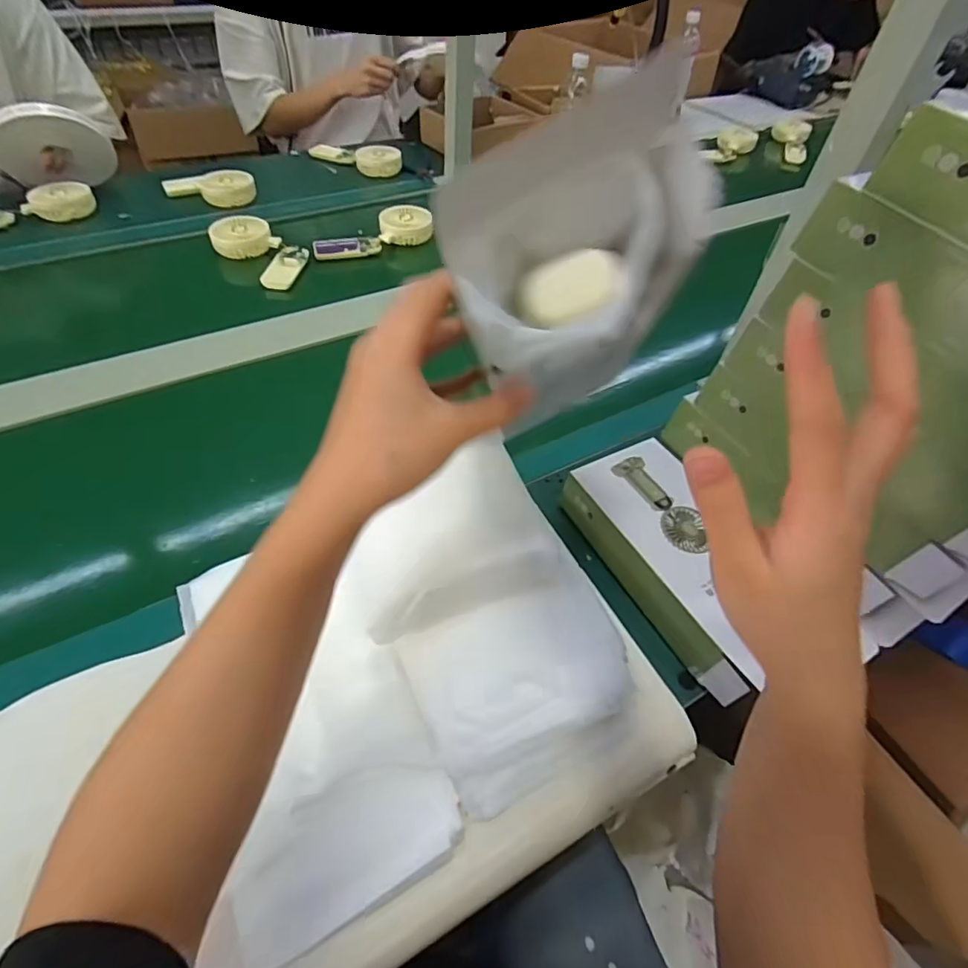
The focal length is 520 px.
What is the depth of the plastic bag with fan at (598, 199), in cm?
23.0
